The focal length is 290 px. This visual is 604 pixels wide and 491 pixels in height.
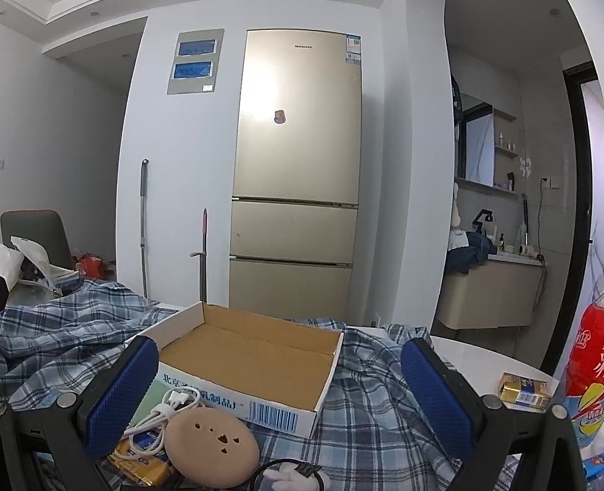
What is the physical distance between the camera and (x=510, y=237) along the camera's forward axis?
67.99 inches

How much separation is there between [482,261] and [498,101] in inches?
52.98

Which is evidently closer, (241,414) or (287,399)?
(241,414)

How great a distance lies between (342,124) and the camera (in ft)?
3.715

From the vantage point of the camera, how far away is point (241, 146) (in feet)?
3.726

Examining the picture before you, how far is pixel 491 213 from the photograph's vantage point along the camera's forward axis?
4.904 ft

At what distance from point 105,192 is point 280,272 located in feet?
9.791

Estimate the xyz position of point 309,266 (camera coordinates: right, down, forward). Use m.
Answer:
(0.030, 0.088, 1.208)

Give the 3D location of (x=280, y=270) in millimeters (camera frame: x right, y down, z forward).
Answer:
(-90, 104, 1208)

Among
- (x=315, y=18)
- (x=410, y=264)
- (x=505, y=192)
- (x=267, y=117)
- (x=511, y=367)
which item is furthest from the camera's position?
(x=505, y=192)

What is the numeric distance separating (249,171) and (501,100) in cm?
198.6

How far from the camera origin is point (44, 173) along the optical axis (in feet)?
6.191

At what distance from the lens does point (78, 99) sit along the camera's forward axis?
212.5 centimetres

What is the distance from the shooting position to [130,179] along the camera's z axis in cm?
162.4

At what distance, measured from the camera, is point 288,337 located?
425 mm

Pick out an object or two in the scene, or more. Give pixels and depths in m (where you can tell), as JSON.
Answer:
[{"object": "white plastic bag", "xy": [0, 261]}, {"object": "empty open cardboard box", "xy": [260, 355], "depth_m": 0.389}, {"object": "blue plaid cloth", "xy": [372, 416], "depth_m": 0.277}, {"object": "white table", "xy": [480, 357], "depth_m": 0.417}, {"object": "coiled white cable", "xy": [166, 416]}, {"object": "pink-white plush", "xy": [293, 486], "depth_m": 0.155}]

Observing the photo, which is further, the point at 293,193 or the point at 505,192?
the point at 505,192

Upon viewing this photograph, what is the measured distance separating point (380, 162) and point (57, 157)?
2.983 meters
